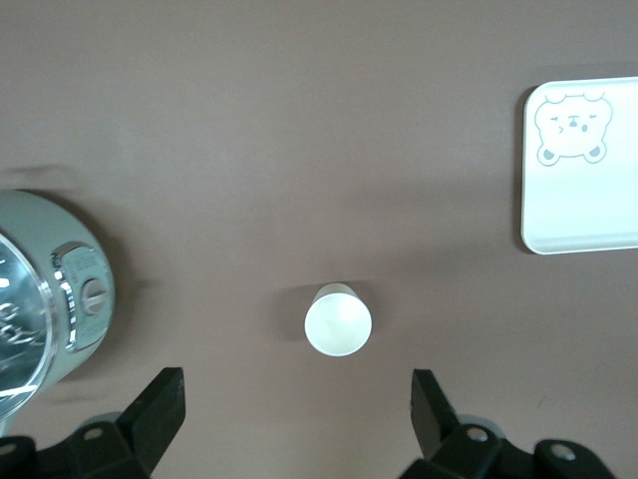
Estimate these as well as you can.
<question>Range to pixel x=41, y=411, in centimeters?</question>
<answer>About 54 cm.</answer>
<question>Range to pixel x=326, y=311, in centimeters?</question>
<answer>About 44 cm.</answer>
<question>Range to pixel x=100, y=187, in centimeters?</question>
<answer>About 49 cm.</answer>
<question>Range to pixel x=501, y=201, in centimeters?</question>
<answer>About 51 cm.</answer>
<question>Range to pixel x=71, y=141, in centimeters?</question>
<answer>About 48 cm.</answer>
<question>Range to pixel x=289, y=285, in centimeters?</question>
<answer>About 52 cm.</answer>
